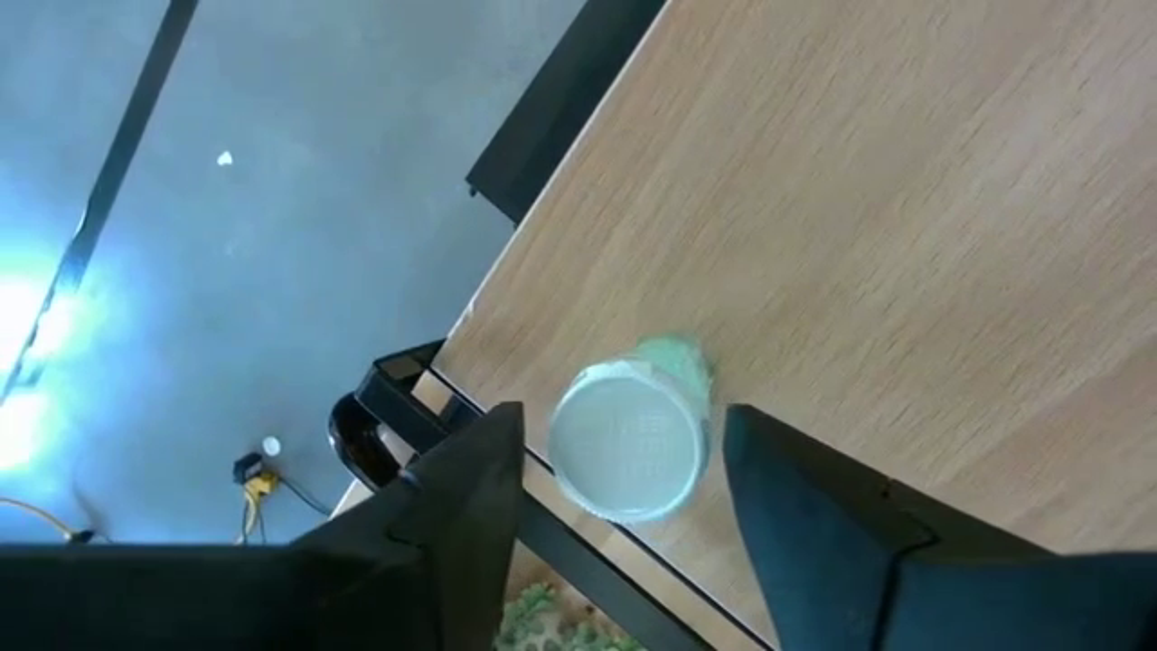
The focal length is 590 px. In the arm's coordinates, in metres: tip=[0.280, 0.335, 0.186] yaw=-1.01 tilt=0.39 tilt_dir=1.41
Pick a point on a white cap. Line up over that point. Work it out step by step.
White cap: pixel (630, 440)
Where the gripper would land: (636, 432)
Offset right in the picture: about 0.002 m
Offset up in the picture: about 0.002 m
Picture right, in the arm's axes = (cos(yaw), sin(yaw)) = (cos(-1.01), sin(-1.01)) = (0.532, -0.847)
Picture up, in the arm's axes = (-sin(yaw), cos(yaw)) = (0.847, 0.532)
Move = offset right * picture right + offset up * picture up = 0.002 * (0.532, -0.847) + 0.002 * (0.847, 0.532) = (0.003, -0.001) m
Target = tip + move = (0.280, 0.335) + (0.003, -0.001) = (0.283, 0.334) m
Length of the move = sqrt(0.003^2 + (-0.001)^2) = 0.003 m
Lined up before moving (within 0.02 m)? 0.003 < 0.02, so yes
